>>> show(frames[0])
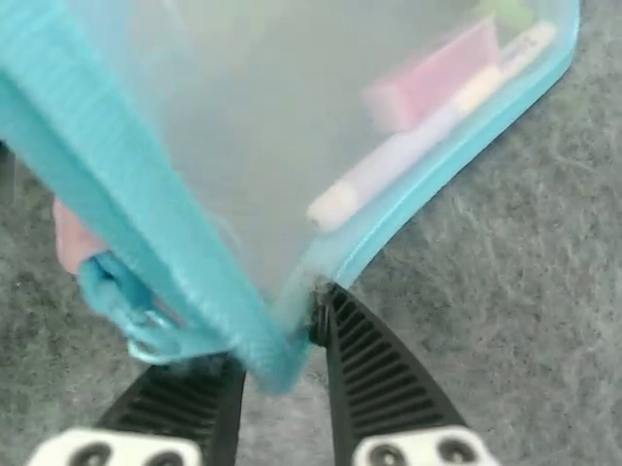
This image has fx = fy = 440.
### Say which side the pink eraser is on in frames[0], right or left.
Right

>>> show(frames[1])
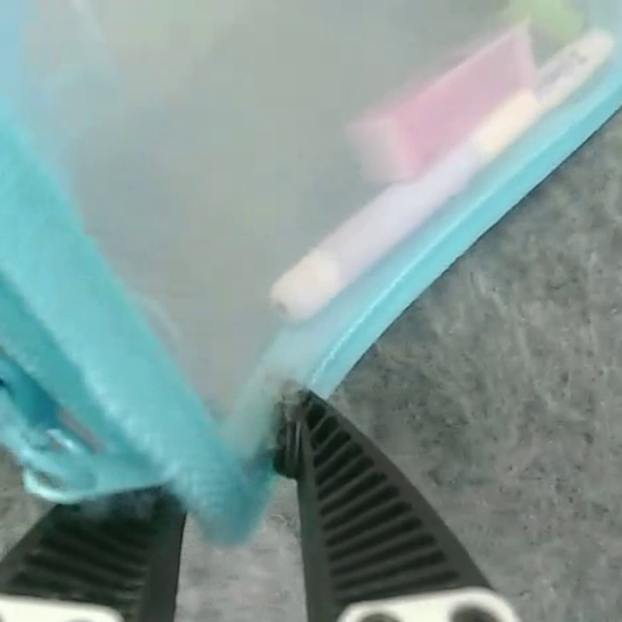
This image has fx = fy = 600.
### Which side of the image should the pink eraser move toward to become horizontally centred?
Left

